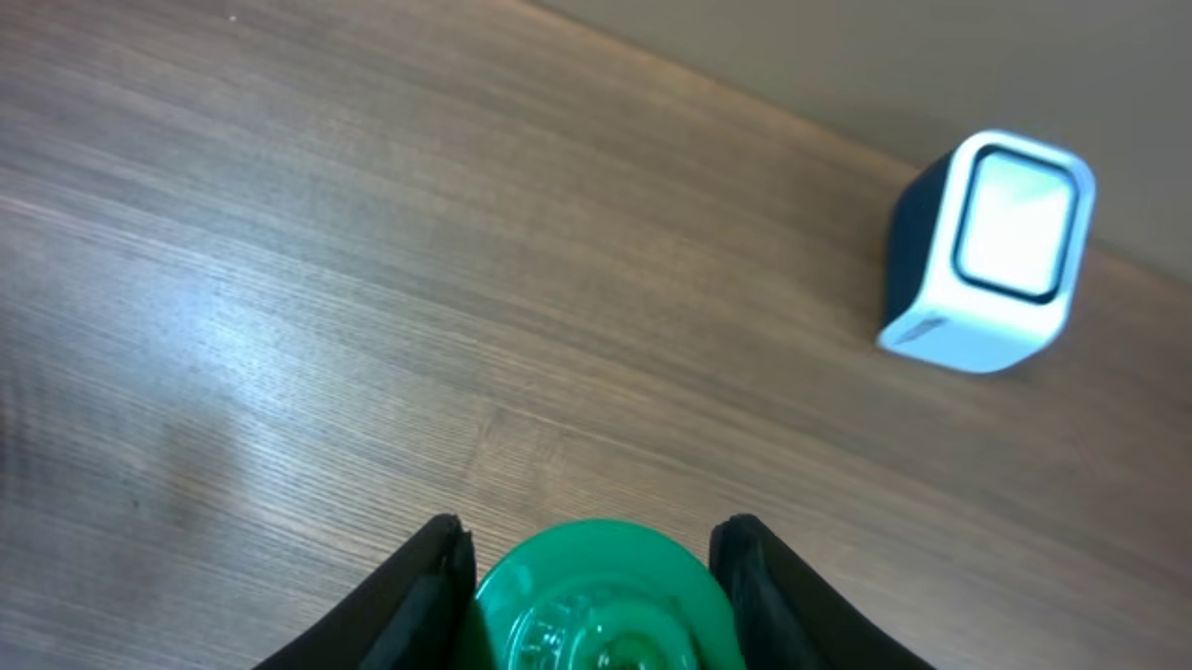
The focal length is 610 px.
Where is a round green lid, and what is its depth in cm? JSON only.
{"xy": [602, 598], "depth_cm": 8.7}
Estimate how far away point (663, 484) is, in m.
0.339
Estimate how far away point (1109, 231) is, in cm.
44.8
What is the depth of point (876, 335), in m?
0.397
